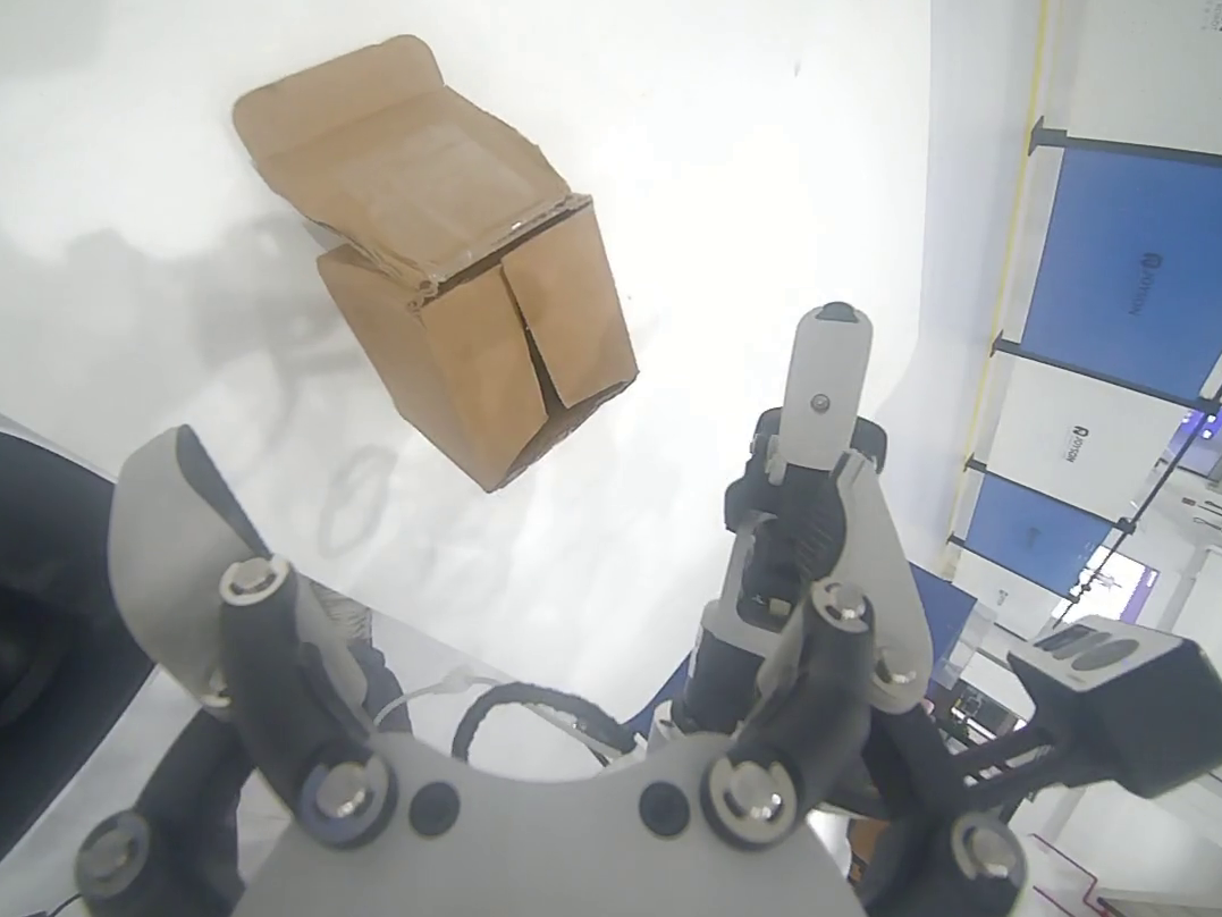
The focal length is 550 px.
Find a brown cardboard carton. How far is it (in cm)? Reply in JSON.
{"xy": [468, 277], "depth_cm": 16.6}
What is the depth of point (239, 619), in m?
0.077
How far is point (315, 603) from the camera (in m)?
0.088
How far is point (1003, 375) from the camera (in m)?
3.588
